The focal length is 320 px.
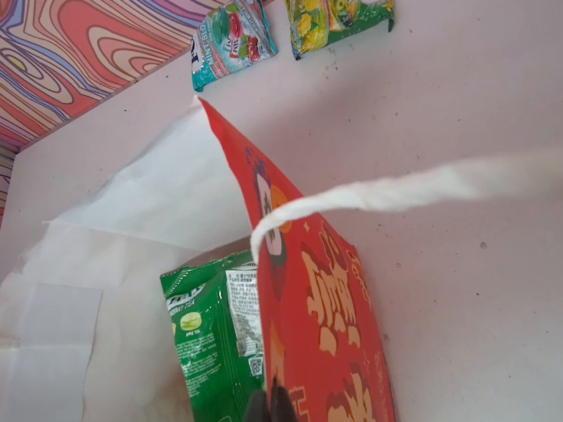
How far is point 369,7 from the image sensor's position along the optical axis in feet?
1.370

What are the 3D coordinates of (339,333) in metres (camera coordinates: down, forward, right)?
(0.056, 0.153, 0.028)

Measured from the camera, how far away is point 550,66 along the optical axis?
0.342 metres

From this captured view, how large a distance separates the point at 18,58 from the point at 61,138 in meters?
0.161

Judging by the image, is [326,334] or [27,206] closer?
[326,334]

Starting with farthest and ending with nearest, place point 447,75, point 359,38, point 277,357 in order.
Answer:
1. point 359,38
2. point 447,75
3. point 277,357

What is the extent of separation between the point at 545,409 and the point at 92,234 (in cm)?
35.8

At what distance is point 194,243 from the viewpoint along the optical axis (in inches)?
8.70

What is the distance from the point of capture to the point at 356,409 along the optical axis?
5.79 inches

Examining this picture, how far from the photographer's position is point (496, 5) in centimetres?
38.7

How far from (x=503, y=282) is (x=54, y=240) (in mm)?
355

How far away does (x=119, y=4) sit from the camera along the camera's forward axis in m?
0.559

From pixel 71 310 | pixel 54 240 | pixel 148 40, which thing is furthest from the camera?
pixel 148 40

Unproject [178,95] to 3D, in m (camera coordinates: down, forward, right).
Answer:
(-0.196, 0.576, -0.189)

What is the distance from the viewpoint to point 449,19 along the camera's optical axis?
405mm

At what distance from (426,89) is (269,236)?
35.5 centimetres

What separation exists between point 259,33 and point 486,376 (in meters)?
0.502

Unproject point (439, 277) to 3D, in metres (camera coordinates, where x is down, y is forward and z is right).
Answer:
(0.063, 0.318, 0.154)

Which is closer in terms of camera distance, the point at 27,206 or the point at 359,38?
the point at 359,38

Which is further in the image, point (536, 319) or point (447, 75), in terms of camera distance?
point (447, 75)

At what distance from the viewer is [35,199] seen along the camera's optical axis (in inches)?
26.68

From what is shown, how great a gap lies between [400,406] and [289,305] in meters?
0.257

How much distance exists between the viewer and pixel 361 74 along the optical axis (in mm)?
431
